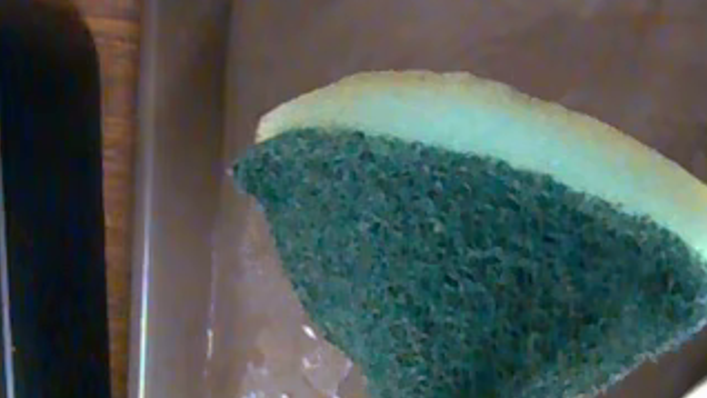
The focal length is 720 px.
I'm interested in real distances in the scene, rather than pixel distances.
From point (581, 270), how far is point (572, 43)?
97 millimetres

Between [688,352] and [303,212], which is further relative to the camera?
[688,352]

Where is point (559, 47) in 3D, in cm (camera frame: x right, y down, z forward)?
(4.6, -3.4, 15.5)

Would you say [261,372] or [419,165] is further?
[261,372]

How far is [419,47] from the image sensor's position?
0.540 feet

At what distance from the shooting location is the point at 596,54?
6.00 inches

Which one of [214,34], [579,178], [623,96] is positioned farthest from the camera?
[214,34]

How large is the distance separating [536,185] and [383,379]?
0.027 metres

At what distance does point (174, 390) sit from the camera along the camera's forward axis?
19.4cm

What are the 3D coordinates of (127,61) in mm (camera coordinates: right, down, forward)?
(-55, -34, 189)

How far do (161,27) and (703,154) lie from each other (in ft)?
0.406

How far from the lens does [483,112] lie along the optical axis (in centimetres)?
7.2

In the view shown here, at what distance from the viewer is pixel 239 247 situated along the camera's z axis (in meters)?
0.189

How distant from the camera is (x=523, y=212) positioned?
0.069 metres

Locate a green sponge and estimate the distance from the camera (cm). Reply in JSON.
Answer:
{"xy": [483, 274], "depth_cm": 7.2}

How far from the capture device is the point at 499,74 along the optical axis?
0.160 meters

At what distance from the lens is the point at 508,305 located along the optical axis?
0.072 m

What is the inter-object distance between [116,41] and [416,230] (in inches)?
5.46
